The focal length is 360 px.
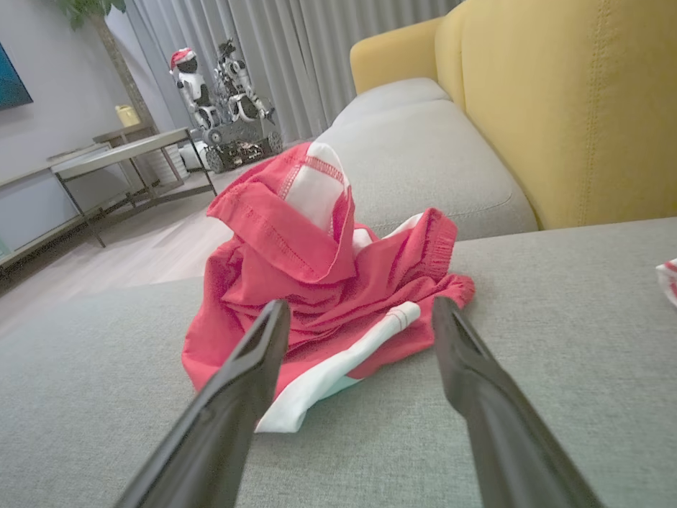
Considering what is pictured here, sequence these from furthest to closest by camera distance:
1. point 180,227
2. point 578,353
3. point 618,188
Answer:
1. point 180,227
2. point 618,188
3. point 578,353

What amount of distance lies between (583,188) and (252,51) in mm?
3711

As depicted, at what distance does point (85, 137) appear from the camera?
284.5 centimetres

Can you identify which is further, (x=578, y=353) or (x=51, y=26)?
(x=51, y=26)

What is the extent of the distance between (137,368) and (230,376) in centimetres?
28.3

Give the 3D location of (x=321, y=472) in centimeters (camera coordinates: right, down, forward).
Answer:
(-0.9, 11.4, 17.6)

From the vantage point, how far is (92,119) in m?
2.938

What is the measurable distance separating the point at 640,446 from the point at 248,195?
0.810ft

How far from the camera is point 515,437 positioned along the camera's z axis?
61 millimetres

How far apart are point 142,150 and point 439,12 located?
2662mm

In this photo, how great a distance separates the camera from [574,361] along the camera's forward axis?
0.192 meters

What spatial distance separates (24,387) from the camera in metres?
0.336

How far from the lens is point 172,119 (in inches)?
151.66

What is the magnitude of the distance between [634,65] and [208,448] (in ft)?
1.655

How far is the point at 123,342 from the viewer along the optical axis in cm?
35.8

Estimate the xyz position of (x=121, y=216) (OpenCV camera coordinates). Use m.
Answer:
(-1.548, -0.265, 2.624)

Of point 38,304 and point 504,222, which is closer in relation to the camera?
point 504,222

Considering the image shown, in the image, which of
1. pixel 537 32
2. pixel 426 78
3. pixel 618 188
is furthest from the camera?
pixel 426 78

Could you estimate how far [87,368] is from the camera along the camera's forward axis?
331 millimetres

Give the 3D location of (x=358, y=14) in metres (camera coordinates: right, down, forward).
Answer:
(0.180, -2.078, 3.203)

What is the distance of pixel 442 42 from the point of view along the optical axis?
1877 millimetres

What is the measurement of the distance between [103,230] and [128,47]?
1.965m
